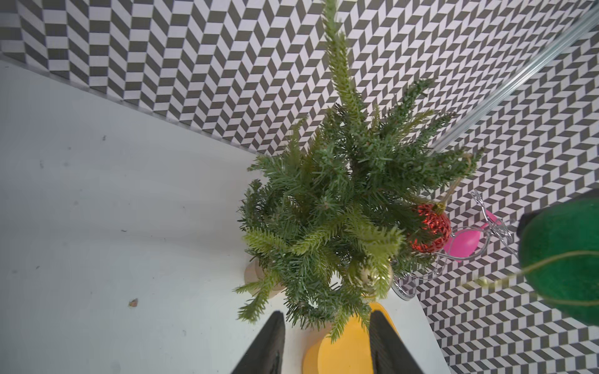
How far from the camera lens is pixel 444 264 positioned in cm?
73.0

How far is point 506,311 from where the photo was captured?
1.955 feet

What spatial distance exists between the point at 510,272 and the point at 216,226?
80.2 cm

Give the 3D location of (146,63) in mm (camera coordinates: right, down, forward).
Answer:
(-306, -229, 392)

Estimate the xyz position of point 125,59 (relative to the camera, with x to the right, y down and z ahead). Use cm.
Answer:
(-33.4, -22.8, 38.0)

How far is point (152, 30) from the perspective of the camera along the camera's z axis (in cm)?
36.1

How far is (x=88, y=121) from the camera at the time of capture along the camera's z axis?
0.35 metres

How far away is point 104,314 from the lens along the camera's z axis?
260 mm

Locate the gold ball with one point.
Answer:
(367, 274)

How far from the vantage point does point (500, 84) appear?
654 millimetres

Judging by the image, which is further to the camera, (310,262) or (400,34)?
(400,34)

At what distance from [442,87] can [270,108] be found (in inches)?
19.49

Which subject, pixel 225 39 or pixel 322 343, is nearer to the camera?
pixel 322 343

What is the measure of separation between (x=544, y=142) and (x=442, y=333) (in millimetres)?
632

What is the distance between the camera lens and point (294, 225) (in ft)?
0.72

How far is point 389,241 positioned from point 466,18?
604 millimetres

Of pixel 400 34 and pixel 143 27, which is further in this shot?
pixel 400 34

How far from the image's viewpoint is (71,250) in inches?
10.81
